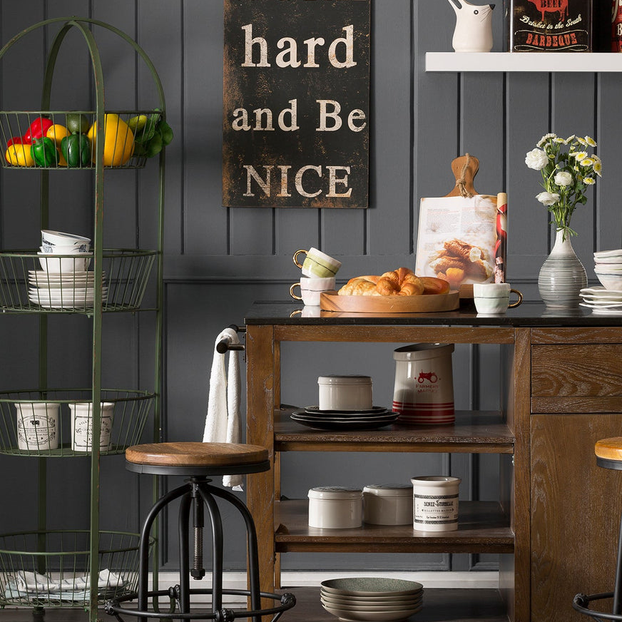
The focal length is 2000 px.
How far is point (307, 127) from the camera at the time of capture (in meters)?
6.37

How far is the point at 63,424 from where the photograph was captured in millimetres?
6486

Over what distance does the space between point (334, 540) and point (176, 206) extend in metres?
1.83

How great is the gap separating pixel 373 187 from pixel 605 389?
173 centimetres

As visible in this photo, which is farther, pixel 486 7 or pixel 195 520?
pixel 486 7

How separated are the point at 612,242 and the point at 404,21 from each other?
0.97 meters

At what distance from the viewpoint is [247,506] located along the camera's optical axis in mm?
4951

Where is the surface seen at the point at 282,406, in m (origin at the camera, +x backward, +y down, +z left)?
(-5.75, 0.27, 0.08)

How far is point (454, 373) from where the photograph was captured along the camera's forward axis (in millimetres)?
6422

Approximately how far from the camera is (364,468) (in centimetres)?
647

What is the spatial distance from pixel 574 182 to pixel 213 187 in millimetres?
1435

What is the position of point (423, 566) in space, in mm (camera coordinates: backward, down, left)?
(-6462, 826, -364)

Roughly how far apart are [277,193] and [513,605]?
1924 mm

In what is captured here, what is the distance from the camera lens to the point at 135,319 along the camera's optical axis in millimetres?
6474

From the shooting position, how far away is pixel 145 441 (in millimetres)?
6449

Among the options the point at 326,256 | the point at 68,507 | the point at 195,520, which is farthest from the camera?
the point at 68,507

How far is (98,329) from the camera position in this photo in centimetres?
564

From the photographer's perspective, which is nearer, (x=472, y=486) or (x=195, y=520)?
(x=195, y=520)

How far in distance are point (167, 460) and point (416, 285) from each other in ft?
3.71

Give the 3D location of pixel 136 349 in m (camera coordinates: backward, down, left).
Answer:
(-6.47, 0.13, 0.56)

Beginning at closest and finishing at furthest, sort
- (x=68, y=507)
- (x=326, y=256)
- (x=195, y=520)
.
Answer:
(x=195, y=520), (x=326, y=256), (x=68, y=507)

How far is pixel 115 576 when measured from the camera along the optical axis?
636cm
